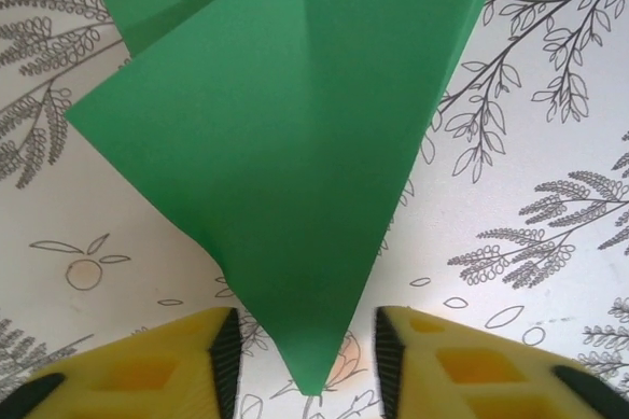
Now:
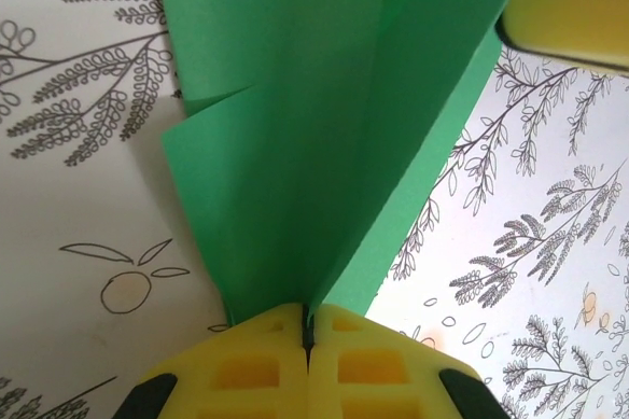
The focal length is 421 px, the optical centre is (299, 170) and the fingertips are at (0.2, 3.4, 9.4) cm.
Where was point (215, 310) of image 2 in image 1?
[164, 286]
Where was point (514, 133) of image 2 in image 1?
[532, 70]
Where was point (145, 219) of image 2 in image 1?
[85, 218]
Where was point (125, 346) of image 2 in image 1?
[94, 313]
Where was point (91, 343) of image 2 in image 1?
[69, 310]
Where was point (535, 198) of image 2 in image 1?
[597, 149]
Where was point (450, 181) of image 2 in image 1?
[424, 148]
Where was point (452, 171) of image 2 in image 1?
[425, 136]
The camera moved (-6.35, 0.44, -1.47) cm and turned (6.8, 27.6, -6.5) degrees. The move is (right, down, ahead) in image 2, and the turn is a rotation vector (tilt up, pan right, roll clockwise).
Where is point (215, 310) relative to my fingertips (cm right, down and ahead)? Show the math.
In image 1: (164, 286)
Lens distortion: small
Without the rotation = (164, 286) rotated by (-6.8, -27.6, 6.5) degrees = (-169, 361)
Shift in x = -169 - 215 = -384 px
Pixels from centre = -169 - 299 = -468 px
Depth = (focal length * move right - pixels from centre * move ahead) / shift = (421 * (-6.35) - (-468) * (-1.47)) / (-384) = (-2673.35 - 687.96) / (-384) = -3361.31 / (-384) = 8.8 cm
Right of the camera = (x - centre x) * depth / focal length = (215 - 299) * 8.8 / 421 = -1.8 cm
Down from the camera = (y - centre y) * depth / focal length = (310 - 170) * 8.8 / 421 = 2.9 cm
Offset = (right, down, depth) - fingertips = (-1.8, 2.9, 8.8) - (0.2, 3.4, 9.4) = (-2.0, -0.5, -0.6) cm
If I closed now, would that point be between the fingertips? yes
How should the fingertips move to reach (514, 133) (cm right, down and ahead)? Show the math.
In image 1: (532, 70)
Lens distortion: small
Without the rotation = (532, 70) rotated by (-6.8, -27.6, 6.5) degrees = (313, 144)
Shift in x = 313 - 514 = -201 px
Pixels from centre = 313 - 299 = 14 px
Depth = (focal length * move right - pixels from centre * move ahead) / shift = (421 * (-6.35) - 14 * (-1.47)) / (-201) = (-2673.35 - (-20.58)) / (-201) = -2652.77 / (-201) = 13.2 cm
Right of the camera = (x - centre x) * depth / focal length = (514 - 299) * 13.2 / 421 = 6.7 cm
Down from the camera = (y - centre y) * depth / focal length = (133 - 170) * 13.2 / 421 = -1.2 cm
Offset = (right, down, depth) - fingertips = (6.7, -1.2, 13.2) - (0.2, 3.4, 9.4) = (6.5, -4.6, 3.8) cm
If I closed now, would that point be between the fingertips? no
